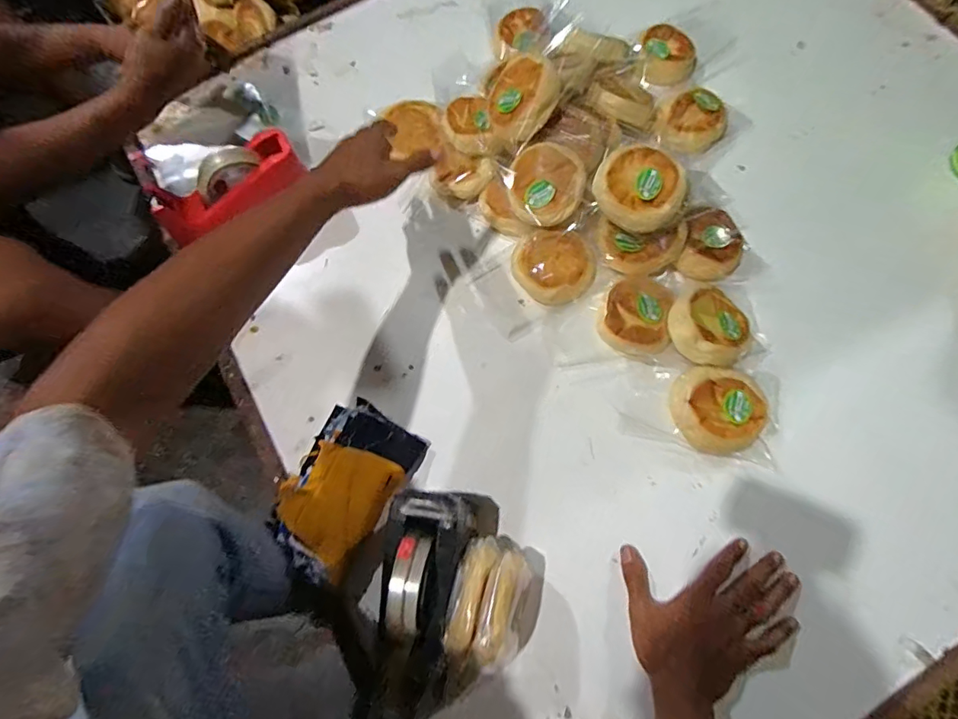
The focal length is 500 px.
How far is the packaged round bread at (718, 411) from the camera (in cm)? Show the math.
Endpoints: (668, 409), (768, 409)
Real size ~ 11.4 cm
Size in pixels = 768 - 668 = 100 px
Distance = focal length * real size / size in pixels = 500 * 11.4 / 100 = 57.0 cm
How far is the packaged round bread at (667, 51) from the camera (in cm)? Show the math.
Endpoints: (667, 23), (667, 87)
Real size ~ 9.6 cm
Size in pixels = 87 - 23 = 64 px
Distance = focal length * real size / size in pixels = 500 * 9.6 / 64 = 75.0 cm
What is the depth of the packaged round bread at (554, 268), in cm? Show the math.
Endpoints: (511, 268), (596, 268)
Real size ~ 11.0 cm
Size in pixels = 596 - 511 = 85 px
Distance = focal length * real size / size in pixels = 500 * 11.0 / 85 = 64.7 cm
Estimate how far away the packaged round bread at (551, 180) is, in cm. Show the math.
Endpoints: (547, 142), (547, 228)
Real size ~ 10.7 cm
Size in pixels = 228 - 142 = 86 px
Distance = focal length * real size / size in pixels = 500 * 10.7 / 86 = 62.2 cm
